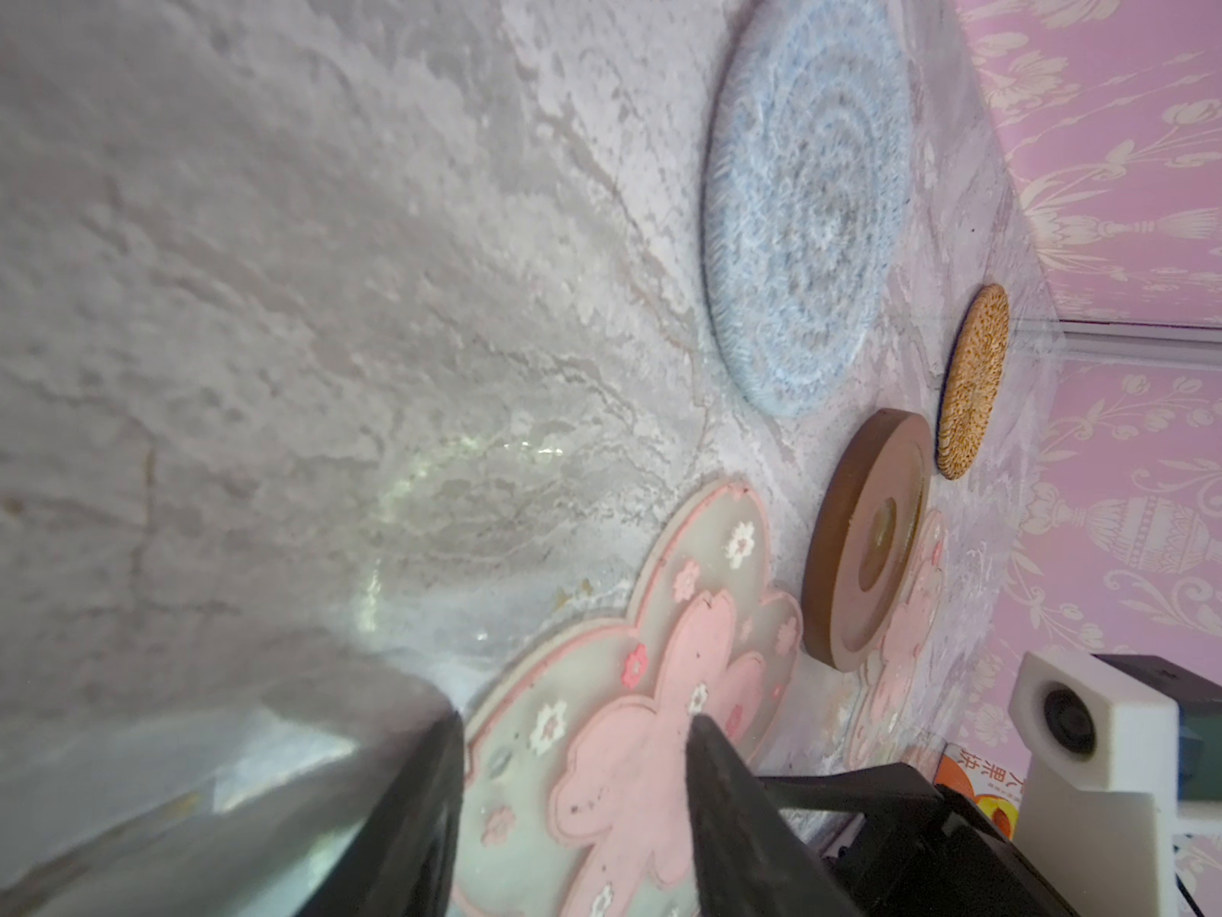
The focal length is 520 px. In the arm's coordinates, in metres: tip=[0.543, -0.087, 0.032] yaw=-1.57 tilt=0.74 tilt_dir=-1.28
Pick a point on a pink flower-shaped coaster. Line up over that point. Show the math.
Pink flower-shaped coaster: at (573, 829)
Where the gripper would land: (516, 697)
Gap right in the image ~ 0.016 m
Gap up in the image ~ -0.046 m
Image right, in the arm's axes = (cos(yaw), sin(yaw)) = (cos(-1.57), sin(-1.57)) = (0.001, -1.000)
Image up, in the arm's axes = (-sin(yaw), cos(yaw)) = (1.000, 0.001)
Move = gap right * image right + gap up * image up = 0.016 * (0.001, -1.000) + (-0.046) * (1.000, 0.001) = (-0.046, -0.016) m
Target = tip + move = (0.543, -0.087) + (-0.046, -0.016) = (0.497, -0.103) m
Length of the move = sqrt((-0.046)**2 + (-0.016)**2) = 0.049 m
Lined up to begin with (within 0.02 m)? 0.049 >= 0.02, so no
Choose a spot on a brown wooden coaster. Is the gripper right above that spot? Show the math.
Brown wooden coaster: at (873, 504)
Where the gripper would land: (516, 697)
Gap right in the image ~ 0.167 m
Gap up in the image ~ 0.000 m
Image right, in the arm's axes = (cos(yaw), sin(yaw)) = (cos(-1.57), sin(-1.57)) = (0.001, -1.000)
Image up, in the arm's axes = (-sin(yaw), cos(yaw)) = (1.000, 0.001)
Move = gap right * image right + gap up * image up = 0.167 * (0.001, -1.000) + 0.000 * (1.000, 0.001) = (0.000, -0.167) m
Target = tip + move = (0.543, -0.087) + (0.000, -0.167) = (0.543, -0.254) m
Length of the move = sqrt(0.000**2 + (-0.167)**2) = 0.167 m
Lined up (within 0.02 m)? 0.167 >= 0.02, so no
